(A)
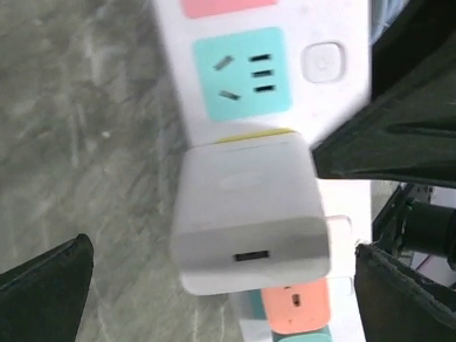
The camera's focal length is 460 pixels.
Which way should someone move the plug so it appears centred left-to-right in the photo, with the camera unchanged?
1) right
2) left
2
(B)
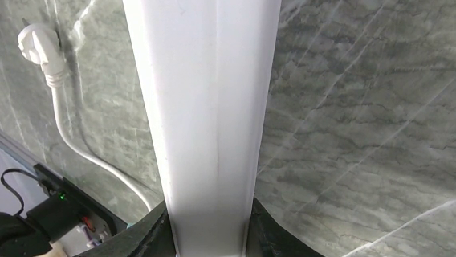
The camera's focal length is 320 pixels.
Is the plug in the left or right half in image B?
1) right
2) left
2
